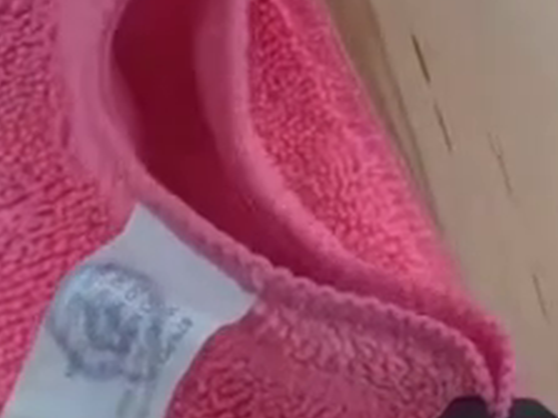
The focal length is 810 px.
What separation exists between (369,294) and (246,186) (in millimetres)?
28

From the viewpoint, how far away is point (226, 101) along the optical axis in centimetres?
14.5

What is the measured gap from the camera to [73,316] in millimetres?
124

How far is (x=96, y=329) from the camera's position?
0.123m

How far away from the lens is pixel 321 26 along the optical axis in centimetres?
16.4

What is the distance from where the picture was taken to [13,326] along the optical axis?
0.149 meters

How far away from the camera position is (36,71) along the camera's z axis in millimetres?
157

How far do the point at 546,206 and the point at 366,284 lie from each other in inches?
1.96

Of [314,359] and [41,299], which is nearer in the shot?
[314,359]

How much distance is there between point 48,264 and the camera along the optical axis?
0.493ft

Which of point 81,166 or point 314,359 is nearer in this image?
point 314,359

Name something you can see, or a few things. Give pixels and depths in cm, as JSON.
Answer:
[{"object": "white tag", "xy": [111, 346], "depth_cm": 12.2}]

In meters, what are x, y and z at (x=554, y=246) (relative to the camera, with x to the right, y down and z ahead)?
(0.054, 0.007, 0.154)

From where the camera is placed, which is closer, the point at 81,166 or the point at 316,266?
the point at 316,266

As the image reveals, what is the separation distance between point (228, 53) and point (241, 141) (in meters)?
0.016

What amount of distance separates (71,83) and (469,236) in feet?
0.251

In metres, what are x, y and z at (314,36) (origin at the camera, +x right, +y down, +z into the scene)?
(0.008, -0.033, 0.163)

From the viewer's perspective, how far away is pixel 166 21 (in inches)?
5.84
